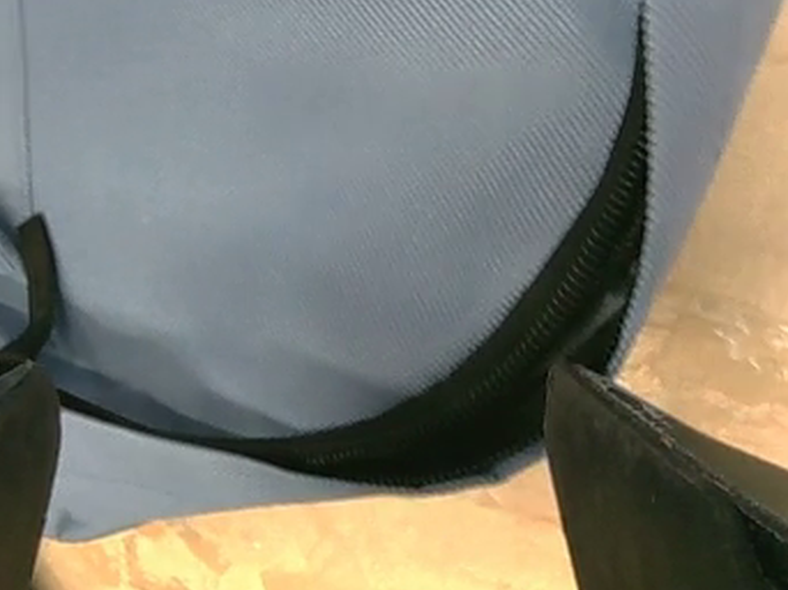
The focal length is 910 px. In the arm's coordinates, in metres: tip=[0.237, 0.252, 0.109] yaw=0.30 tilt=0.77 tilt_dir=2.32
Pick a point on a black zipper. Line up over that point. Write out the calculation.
Black zipper: at (478, 418)
Where the gripper would land: (395, 317)
Error right in the image ≈ 0.022 m
Error up in the image ≈ -0.014 m
Image right, in the arm's axes = (cos(yaw), sin(yaw)) = (cos(0.30), sin(0.30)) = (0.955, 0.296)
Image up, in the arm's axes = (-sin(yaw), cos(yaw)) = (-0.296, 0.955)
Move = error right * image right + error up * image up = 0.022 * (0.955, 0.296) + (-0.014) * (-0.296, 0.955) = (0.025, -0.007) m
Goal = tip + move = (0.237, 0.252) + (0.025, -0.007) = (0.262, 0.245) m
Length of the move = sqrt(0.025^2 + (-0.007)^2) = 0.026 m
Lined up before moving (within 0.02 m)? 0.026 >= 0.02, so no
